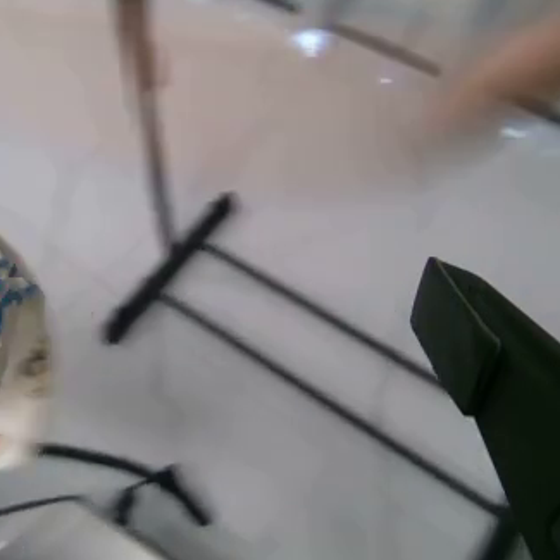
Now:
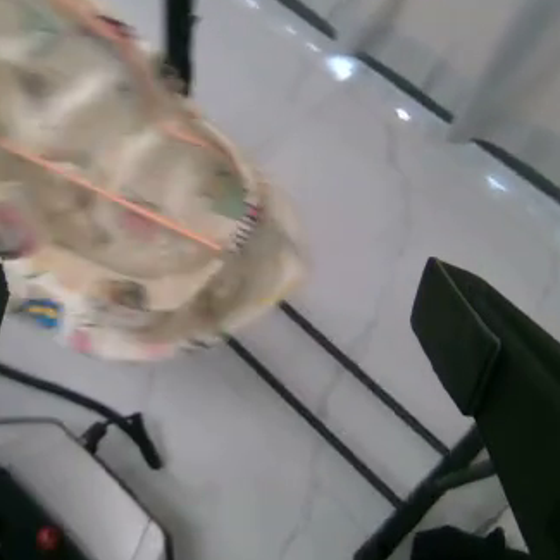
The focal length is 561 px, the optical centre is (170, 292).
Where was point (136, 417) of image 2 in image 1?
[171, 470]
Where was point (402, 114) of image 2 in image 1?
[384, 79]
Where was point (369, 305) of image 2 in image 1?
[402, 288]
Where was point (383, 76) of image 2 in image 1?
[357, 43]
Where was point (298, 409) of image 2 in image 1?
[351, 421]
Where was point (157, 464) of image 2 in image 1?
[205, 519]
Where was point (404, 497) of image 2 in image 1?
[497, 499]
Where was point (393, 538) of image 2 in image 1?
[497, 553]
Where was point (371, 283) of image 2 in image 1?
[398, 263]
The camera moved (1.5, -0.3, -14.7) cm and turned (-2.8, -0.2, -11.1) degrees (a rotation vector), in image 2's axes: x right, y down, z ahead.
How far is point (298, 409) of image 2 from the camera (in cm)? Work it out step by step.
Same point in image 1: (351, 421)
Lens distortion: small
With the camera's turn undone = (351, 421) rotated by (2.8, 0.2, 11.1) degrees = (326, 425)
Parallax in x = 326 - 298 = 28 px
Pixels from centre = 326 - 170 = 156 px
Depth = (focal length · move right - pixels from centre · move ahead) / parallax = (561 · 1.5 - 156 · (-14.7)) / 28 = (841.5 - (-2293.2)) / 28 = 3134.7 / 28 = 112.0 cm
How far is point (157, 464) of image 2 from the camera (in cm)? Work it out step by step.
Same point in image 1: (205, 519)
Lens distortion: small
With the camera's turn undone = (205, 519) rotated by (2.8, 0.2, 11.1) degrees = (165, 490)
Parallax in y = 490 - 464 = 26 px
Pixels from centre = 490 - 292 = 198 px
Depth = (focal length · move down - pixels from centre · move ahead) / parallax = (561 · (-0.3) - 198 · (-14.7)) / 26 = (-168.3 - (-2910.6)) / 26 = 2742.3 / 26 = 105.5 cm
